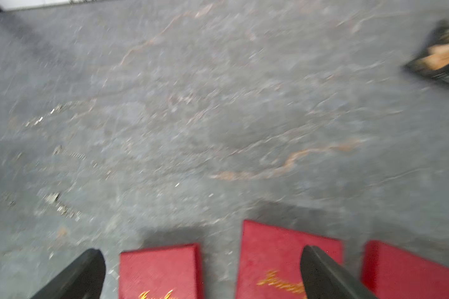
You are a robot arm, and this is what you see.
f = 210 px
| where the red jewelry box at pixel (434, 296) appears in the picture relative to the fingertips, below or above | below |
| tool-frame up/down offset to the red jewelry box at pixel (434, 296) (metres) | down by 0.079 |
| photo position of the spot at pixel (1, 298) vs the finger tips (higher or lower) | lower |
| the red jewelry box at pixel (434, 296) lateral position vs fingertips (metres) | right by 0.170 |
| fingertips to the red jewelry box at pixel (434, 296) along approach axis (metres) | 0.029 |
